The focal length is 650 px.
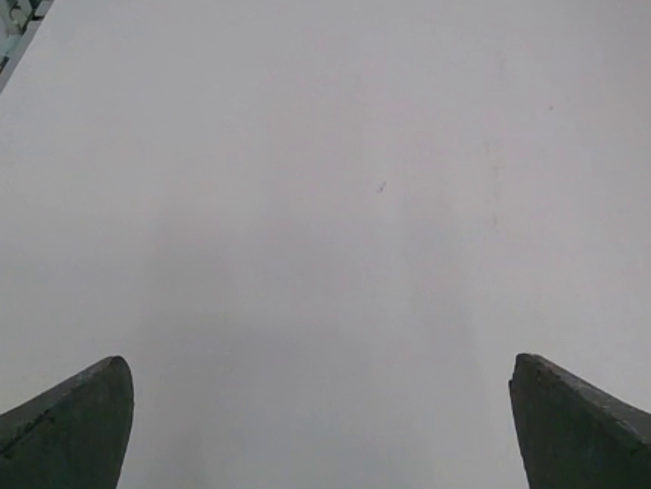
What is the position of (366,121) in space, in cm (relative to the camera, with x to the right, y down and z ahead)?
(2.4, -7.1, 38.5)

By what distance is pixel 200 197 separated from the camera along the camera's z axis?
0.347 metres

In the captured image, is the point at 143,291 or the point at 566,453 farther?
the point at 143,291

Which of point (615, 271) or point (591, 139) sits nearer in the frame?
point (615, 271)

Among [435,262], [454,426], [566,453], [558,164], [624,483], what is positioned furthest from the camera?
[558,164]

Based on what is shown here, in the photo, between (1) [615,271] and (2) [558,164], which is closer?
(1) [615,271]

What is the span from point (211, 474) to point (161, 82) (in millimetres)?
264

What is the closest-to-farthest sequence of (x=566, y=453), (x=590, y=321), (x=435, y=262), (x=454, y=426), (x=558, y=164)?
(x=566, y=453) → (x=454, y=426) → (x=590, y=321) → (x=435, y=262) → (x=558, y=164)

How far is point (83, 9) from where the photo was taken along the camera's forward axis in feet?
1.571

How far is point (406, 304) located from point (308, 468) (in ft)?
0.293

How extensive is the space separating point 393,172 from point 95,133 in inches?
6.94

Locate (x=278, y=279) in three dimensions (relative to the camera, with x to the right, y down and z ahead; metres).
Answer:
(-0.022, 0.017, 0.309)

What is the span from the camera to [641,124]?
1.237 ft

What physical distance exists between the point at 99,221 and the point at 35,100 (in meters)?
0.125

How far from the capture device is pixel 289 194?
0.346 m

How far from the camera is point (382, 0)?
1.559ft

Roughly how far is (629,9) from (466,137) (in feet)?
0.612

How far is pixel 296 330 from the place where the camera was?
11.35 inches

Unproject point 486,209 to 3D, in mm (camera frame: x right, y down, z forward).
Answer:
(83, -17, 335)

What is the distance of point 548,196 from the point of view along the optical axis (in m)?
0.341

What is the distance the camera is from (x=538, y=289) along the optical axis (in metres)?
0.300

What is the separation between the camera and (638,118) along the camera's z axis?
0.381 m

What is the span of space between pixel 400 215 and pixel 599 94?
161mm
